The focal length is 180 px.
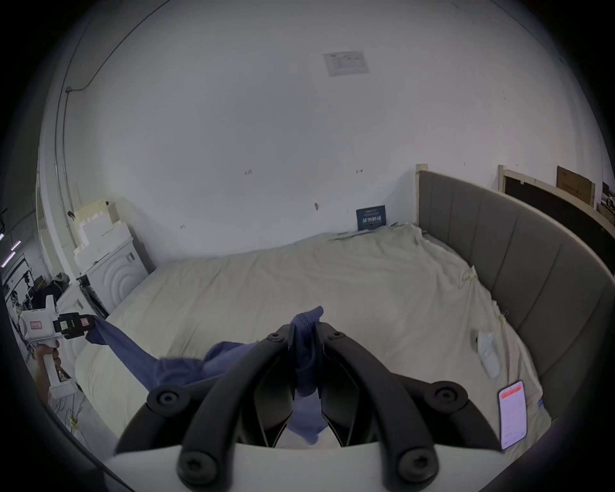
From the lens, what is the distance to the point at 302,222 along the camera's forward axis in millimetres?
1074

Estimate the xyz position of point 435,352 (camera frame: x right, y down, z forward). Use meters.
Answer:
(0.309, 0.256, 0.321)

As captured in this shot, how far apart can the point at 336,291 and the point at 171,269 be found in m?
1.239

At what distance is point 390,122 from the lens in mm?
771

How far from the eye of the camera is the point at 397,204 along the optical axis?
3.228 feet

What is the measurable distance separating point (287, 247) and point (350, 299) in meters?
0.558

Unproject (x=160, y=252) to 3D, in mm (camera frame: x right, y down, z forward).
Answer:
(-1312, 56, 1273)

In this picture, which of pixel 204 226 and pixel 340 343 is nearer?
pixel 340 343

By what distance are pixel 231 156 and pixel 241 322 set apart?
2.871ft

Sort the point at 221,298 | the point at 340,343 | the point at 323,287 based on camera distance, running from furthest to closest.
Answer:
the point at 221,298 → the point at 323,287 → the point at 340,343

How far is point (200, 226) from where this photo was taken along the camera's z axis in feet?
3.697

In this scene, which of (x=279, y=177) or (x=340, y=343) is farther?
(x=279, y=177)

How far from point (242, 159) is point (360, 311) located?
0.959 meters

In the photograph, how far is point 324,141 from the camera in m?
0.857

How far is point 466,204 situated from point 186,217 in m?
1.553

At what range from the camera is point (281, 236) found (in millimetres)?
1122

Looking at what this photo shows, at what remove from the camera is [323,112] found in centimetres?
78.1

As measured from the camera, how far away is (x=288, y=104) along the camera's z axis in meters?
0.767

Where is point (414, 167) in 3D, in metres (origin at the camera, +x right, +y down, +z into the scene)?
(0.616, -0.456, 0.872)

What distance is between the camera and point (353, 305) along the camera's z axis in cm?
53.8

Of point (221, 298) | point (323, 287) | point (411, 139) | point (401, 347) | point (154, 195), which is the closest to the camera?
point (401, 347)

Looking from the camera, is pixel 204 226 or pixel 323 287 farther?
pixel 204 226

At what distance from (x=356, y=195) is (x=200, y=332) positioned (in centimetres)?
100.1
